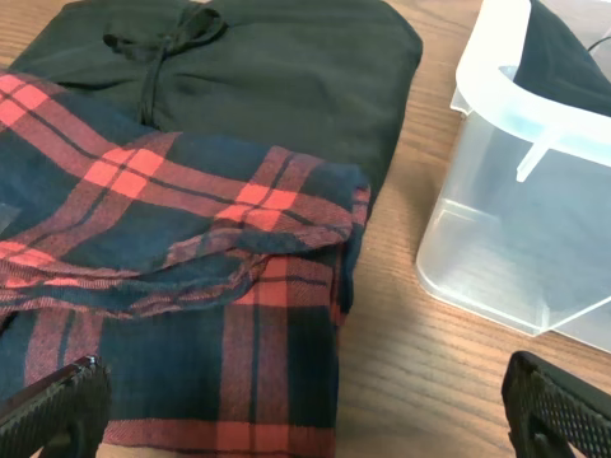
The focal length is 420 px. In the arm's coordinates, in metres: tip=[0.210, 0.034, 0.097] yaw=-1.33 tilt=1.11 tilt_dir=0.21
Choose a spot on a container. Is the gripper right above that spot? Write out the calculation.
Container: at (563, 243)
Where the gripper would land: (279, 445)
Offset right in the image ≈ 0.105 m
Offset up in the image ≈ 0.063 m
Image right, in the arm's axes = (cos(yaw), sin(yaw)) = (cos(-1.33), sin(-1.33)) = (0.238, -0.971)
Image up, in the arm's axes = (-sin(yaw), cos(yaw)) = (0.971, 0.238)
Move = offset right × image right + offset up × image up = 0.105 × (0.238, -0.971) + 0.063 × (0.971, 0.238) = (0.086, -0.087) m
Goal = tip + move = (0.210, 0.034) + (0.086, -0.087) = (0.296, -0.053) m
Length of the move = √(0.086² + (-0.087)²) = 0.122 m
Lined up (within 0.02 m)? 0.122 ≥ 0.02, so no
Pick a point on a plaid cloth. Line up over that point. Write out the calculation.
Plaid cloth: at (166, 265)
Where the gripper would land: (279, 445)
Offset right in the image ≈ -0.056 m
Offset up in the image ≈ 0.070 m
Image right, in the arm's axes = (cos(yaw), sin(yaw)) = (cos(-1.33), sin(-1.33)) = (0.238, -0.971)
Image up, in the arm's axes = (-sin(yaw), cos(yaw)) = (0.971, 0.238)
Move = offset right × image right + offset up × image up = -0.056 × (0.238, -0.971) + 0.070 × (0.971, 0.238) = (0.055, 0.071) m
Goal = tip + move = (0.210, 0.034) + (0.055, 0.071) = (0.265, 0.105) m
Length of the move = √(0.055² + 0.071²) = 0.090 m
Lined up to begin with (within 0.02 m)? 0.090 ≥ 0.02, so no
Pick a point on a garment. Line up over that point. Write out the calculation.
Garment: at (271, 71)
Where the gripper would land: (279, 445)
Offset right in the image ≈ -0.015 m
Offset up in the image ≈ 0.216 m
Image right, in the arm's axes = (cos(yaw), sin(yaw)) = (cos(-1.33), sin(-1.33)) = (0.238, -0.971)
Image up, in the arm's axes = (-sin(yaw), cos(yaw)) = (0.971, 0.238)
Move = offset right × image right + offset up × image up = -0.015 × (0.238, -0.971) + 0.216 × (0.971, 0.238) = (0.206, 0.066) m
Goal = tip + move = (0.210, 0.034) + (0.206, 0.066) = (0.416, 0.100) m
Length of the move = √(0.206² + 0.066²) = 0.216 m
Lined up to begin with (within 0.02 m)? 0.216 ≥ 0.02, so no
